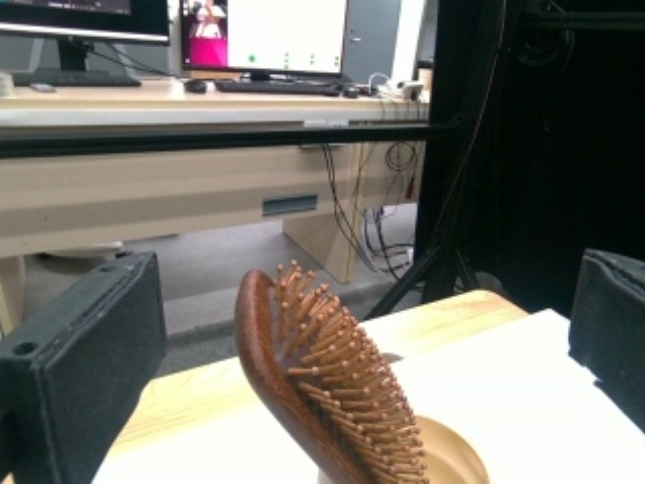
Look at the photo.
Where along the depth axis is the brush near (x=315, y=372), counting from the camera (centimeters)?
Answer: 15.7
How far does the point at (x=359, y=194) lie from the point of view of this shot (centimeters)?
Answer: 166.8
Range to the point at (x=63, y=93) (centimeters)?
Answer: 115.3
Which would the camera see as farther away: the point at (x=41, y=295) or the point at (x=446, y=410)?
Answer: point at (x=41, y=295)
Estimate the distance from the camera to the point at (x=631, y=160). Measure in centimeters.
Answer: 115.8
Find the distance between the point at (x=119, y=99) and the camera. Measure in centimeters.
Answer: 115.9
Give me the depth of the point at (x=146, y=464). Measure in centimeters.
Answer: 33.0
